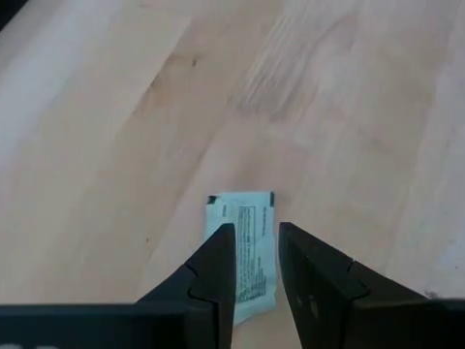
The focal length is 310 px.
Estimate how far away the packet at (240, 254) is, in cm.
12.6
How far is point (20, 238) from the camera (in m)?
0.137
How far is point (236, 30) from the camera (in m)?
0.177
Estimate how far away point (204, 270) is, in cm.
7.0
